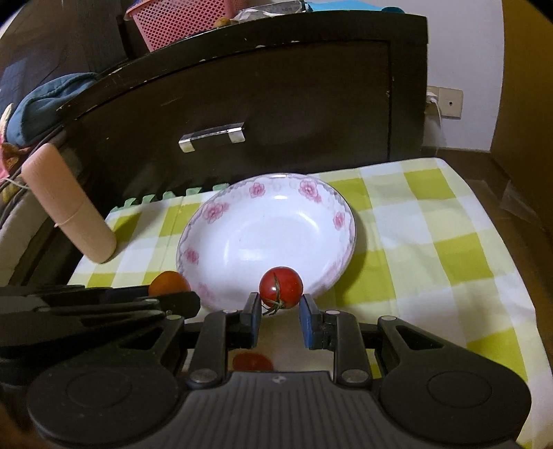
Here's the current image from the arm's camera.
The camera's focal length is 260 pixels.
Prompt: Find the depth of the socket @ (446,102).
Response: The camera is 21.4 inches from the socket @ (446,102).

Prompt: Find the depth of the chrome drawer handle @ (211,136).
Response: The camera is 11.6 inches from the chrome drawer handle @ (211,136).

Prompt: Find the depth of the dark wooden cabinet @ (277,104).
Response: The camera is 10.8 inches from the dark wooden cabinet @ (277,104).

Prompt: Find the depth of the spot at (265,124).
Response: The camera is 11.7 inches from the spot at (265,124).

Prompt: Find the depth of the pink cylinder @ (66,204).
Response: The camera is 9.2 inches from the pink cylinder @ (66,204).

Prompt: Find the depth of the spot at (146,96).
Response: The camera is 10.5 inches from the spot at (146,96).

